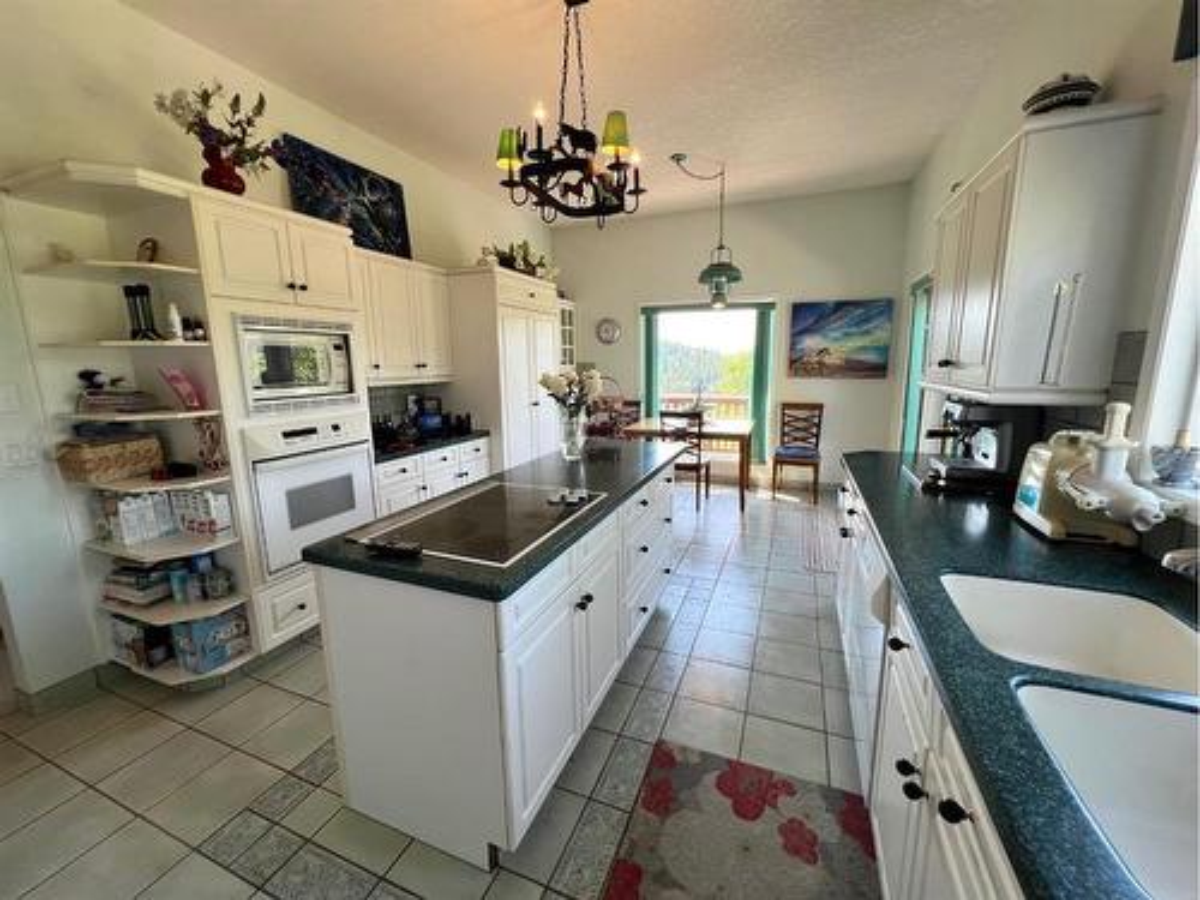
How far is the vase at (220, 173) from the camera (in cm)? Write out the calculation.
Edges: (203, 147), (244, 194)
Actual span: about 27.3 cm
Apparent span = sqrt((244 - 203)^2 + (194 - 147)^2) = 62 px
Focal length: about 500 px
Depth = focal length * actual span / apparent span = 500 * 27.3 / 62 = 220.2 cm
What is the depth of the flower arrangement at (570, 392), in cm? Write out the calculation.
Edges: (539, 384), (603, 384)
Actual span: about 30.3 cm
Apparent span = 603 - 539 = 64 px
Depth = focal length * actual span / apparent span = 500 * 30.3 / 64 = 236.7 cm
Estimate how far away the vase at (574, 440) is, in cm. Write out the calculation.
Edges: (574, 414), (573, 462)
Actual span: about 24.4 cm
Apparent span = sqrt((574 - 573)^2 + (462 - 414)^2) = 48 px
Depth = focal length * actual span / apparent span = 500 * 24.4 / 48 = 254.2 cm
